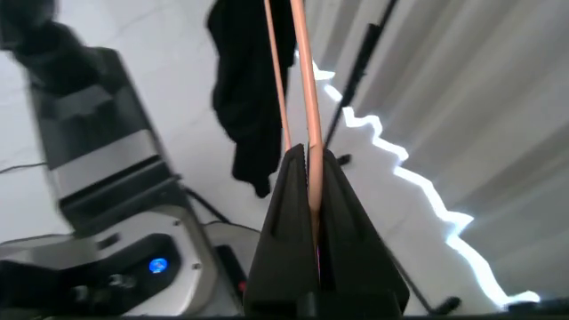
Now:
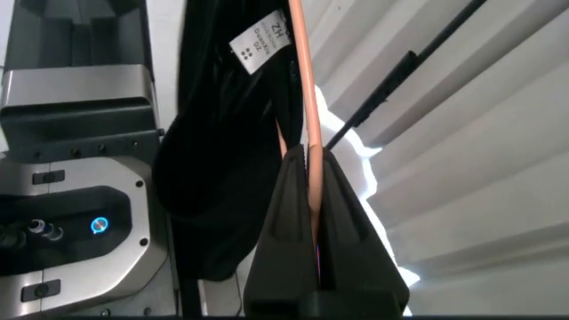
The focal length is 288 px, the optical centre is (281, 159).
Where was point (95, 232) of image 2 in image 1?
[157, 271]
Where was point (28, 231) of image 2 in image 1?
[109, 286]
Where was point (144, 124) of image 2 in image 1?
[162, 175]
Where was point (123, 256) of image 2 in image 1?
[183, 281]
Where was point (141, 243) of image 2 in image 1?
[195, 267]
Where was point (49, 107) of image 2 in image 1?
[89, 188]
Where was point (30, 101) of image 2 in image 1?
[75, 189]
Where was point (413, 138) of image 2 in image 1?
[410, 93]
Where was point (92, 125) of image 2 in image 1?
[126, 190]
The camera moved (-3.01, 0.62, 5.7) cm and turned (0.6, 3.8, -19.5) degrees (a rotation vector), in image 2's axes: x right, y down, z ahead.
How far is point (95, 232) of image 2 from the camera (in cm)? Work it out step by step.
Same point in image 1: (157, 271)
Lens distortion: small
With the camera's turn undone = (157, 271) rotated by (-0.6, -3.8, 19.5) degrees = (101, 225)
Parallax in y = 225 − 232 = -7 px, too small to triangulate
Depth ≈ 27.4 cm
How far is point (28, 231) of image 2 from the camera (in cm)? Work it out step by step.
Same point in image 1: (109, 286)
Lens distortion: small
With the camera's turn undone = (109, 286) rotated by (-0.6, -3.8, 19.5) degrees = (46, 224)
Parallax in x = 46 − 28 = 18 px
Pixels from centre = 46 − 281 = -235 px
Depth = (focal length × move right − pixels from centre × move ahead) / parallax = (288 × (-3.01) − (-235) × 5.7) / 18 = (-866.88 − (-1339.5)) / 18 = 472.62 / 18 = 26.3 cm
